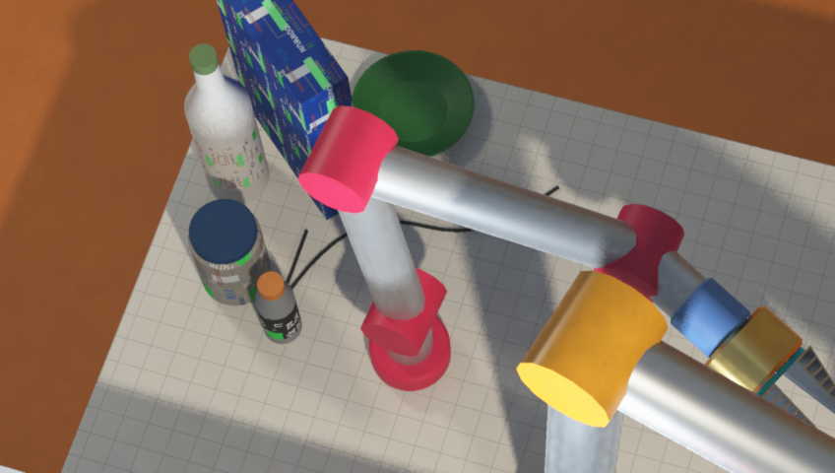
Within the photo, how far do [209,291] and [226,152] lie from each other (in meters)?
0.173

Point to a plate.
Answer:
[417, 100]

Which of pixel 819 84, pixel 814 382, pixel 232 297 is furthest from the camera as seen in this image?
pixel 819 84

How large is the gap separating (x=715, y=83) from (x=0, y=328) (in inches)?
45.07

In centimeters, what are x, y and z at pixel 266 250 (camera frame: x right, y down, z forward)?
(-17.6, 1.7, 257.0)

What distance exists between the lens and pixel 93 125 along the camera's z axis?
3418 millimetres

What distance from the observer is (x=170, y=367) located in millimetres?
2582

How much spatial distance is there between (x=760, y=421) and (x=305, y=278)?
87.2 centimetres

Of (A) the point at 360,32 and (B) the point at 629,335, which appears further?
(A) the point at 360,32

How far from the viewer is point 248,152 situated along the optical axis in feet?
8.406

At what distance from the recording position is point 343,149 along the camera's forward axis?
210.5cm

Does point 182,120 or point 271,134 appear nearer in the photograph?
point 271,134

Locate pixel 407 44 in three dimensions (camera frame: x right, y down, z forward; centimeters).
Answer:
(-1.6, -29.9, 344.6)

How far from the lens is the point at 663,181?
2.645 meters

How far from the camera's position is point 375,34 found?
3.456m

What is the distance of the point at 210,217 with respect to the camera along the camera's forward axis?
2.512 metres

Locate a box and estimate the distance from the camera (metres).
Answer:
(285, 75), 2.392 metres

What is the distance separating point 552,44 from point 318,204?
0.898 meters

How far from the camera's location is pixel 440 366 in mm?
2529
